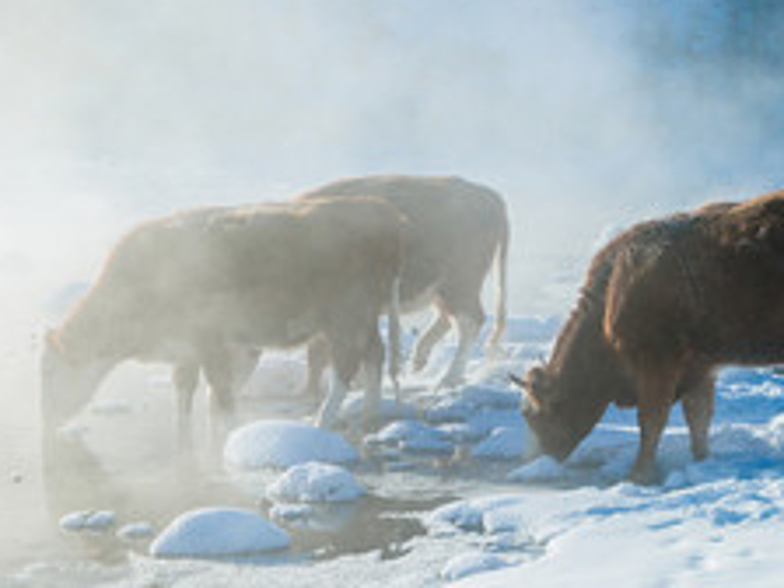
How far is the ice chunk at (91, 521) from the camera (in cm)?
705.1
